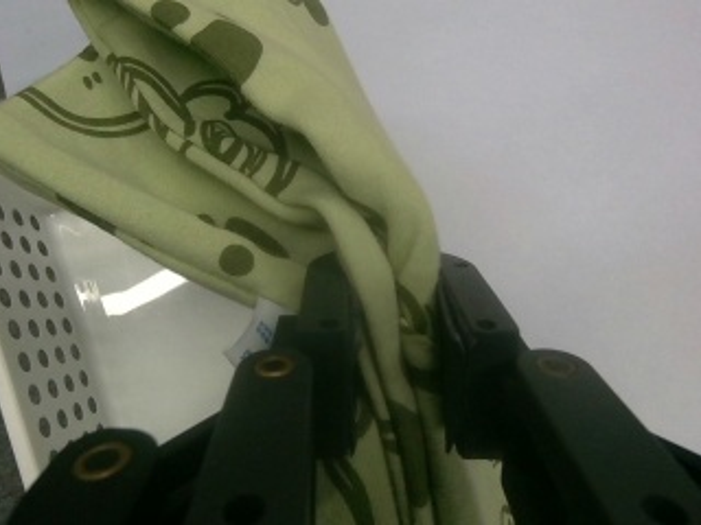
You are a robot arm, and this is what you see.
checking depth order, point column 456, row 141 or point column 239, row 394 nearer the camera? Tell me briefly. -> Point column 239, row 394.
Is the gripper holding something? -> Yes, a piece of fabric.
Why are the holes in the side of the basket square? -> The holes in the side of the basket are round, not square.
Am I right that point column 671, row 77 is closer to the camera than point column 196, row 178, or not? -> nope
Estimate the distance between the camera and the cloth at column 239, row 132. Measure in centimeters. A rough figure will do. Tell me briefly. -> Roughly 11 cm from the viewpoint.
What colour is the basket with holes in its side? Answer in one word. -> White
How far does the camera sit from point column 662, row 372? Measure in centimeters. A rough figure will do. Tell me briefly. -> Approximately 32 cm.
